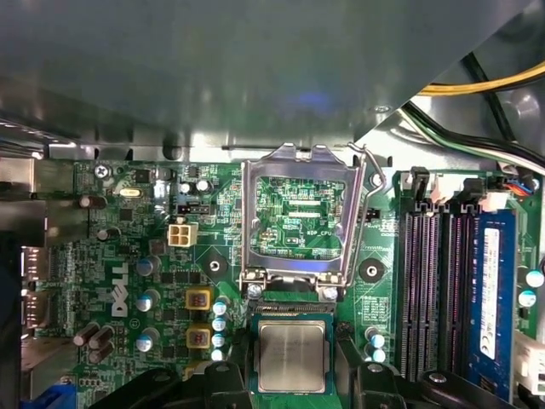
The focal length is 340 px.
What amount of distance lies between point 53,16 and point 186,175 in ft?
0.369

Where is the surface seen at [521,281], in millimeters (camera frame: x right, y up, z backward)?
(117, -34, -156)

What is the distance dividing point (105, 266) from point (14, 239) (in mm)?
59

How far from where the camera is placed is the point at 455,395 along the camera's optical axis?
0.096 meters

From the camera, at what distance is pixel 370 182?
0.160 m

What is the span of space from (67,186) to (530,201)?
0.725 ft

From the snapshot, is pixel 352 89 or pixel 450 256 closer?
pixel 352 89

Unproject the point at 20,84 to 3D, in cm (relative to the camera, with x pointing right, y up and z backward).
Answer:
(-6.2, 3.1, -8.2)

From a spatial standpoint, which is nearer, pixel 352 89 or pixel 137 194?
pixel 352 89

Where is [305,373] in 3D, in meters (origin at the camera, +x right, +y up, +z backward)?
(0.015, -0.074, -0.150)

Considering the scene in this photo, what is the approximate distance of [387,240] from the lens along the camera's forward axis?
0.161 m

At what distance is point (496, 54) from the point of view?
0.553 feet

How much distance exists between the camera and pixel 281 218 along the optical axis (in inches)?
6.35

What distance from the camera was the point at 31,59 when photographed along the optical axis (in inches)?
2.63

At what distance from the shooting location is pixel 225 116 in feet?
0.359

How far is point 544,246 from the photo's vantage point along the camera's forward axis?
0.551 feet

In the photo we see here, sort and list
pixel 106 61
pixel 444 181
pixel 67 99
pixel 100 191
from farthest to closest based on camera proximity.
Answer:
pixel 100 191 > pixel 444 181 > pixel 67 99 > pixel 106 61

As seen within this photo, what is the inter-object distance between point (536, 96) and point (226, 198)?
6.41 inches

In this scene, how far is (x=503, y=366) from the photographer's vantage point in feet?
0.430

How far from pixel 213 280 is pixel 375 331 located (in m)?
0.082

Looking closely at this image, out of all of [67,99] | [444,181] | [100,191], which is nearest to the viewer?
[67,99]

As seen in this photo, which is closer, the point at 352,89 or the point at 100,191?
the point at 352,89

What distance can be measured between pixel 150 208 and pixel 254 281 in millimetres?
61
